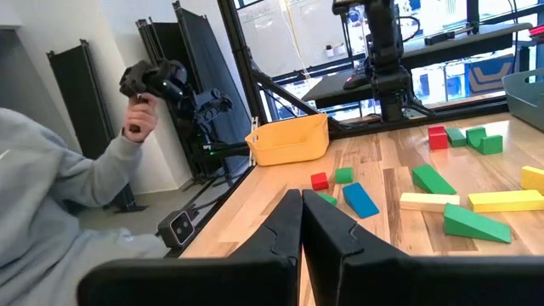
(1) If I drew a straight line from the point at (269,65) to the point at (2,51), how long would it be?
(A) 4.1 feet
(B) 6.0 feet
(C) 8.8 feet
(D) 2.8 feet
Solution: C
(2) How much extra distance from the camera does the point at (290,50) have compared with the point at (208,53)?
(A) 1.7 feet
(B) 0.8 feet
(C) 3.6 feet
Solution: A
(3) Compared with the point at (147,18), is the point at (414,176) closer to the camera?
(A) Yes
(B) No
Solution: A
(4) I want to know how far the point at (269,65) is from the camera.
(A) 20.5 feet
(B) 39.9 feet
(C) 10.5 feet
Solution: C
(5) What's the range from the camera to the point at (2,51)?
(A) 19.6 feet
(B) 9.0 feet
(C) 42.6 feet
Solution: B
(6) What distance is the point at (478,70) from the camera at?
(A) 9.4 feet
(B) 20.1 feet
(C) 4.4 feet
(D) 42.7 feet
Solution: A
